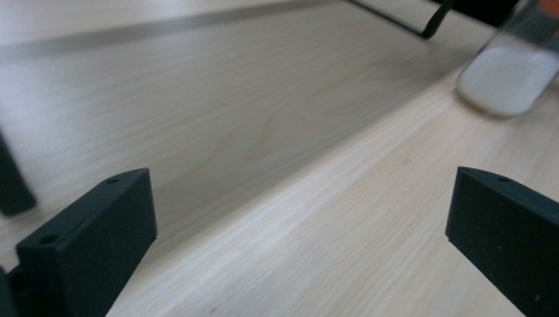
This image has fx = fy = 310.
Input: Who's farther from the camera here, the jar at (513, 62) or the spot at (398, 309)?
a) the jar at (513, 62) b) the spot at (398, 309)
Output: a
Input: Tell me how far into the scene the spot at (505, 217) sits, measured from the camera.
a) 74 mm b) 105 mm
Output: a
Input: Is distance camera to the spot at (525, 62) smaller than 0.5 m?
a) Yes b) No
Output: a
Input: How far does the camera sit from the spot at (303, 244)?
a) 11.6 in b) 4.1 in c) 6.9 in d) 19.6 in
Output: c
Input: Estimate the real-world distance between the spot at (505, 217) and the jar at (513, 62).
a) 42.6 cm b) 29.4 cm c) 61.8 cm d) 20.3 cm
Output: b
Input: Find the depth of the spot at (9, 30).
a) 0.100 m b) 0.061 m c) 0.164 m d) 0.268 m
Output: d
